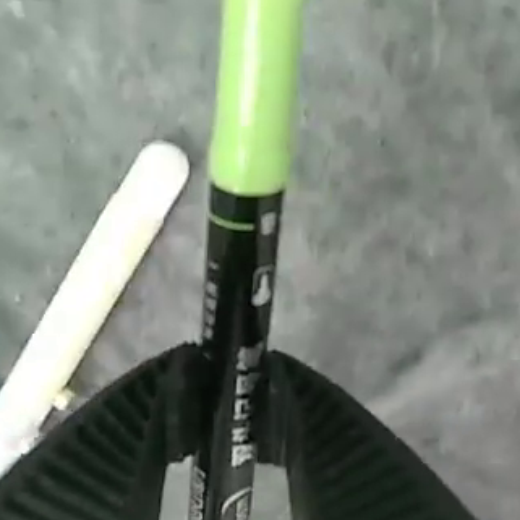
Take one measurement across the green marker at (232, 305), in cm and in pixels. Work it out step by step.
Actual size ≈ 1.0 cm
Endpoints: (205, 303), (269, 309)
Apparent size = √((269 − 205)² + (309 − 303)²) = 64 px
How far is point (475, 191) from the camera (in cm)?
16.1
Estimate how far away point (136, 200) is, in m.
0.16
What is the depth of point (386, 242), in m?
0.17
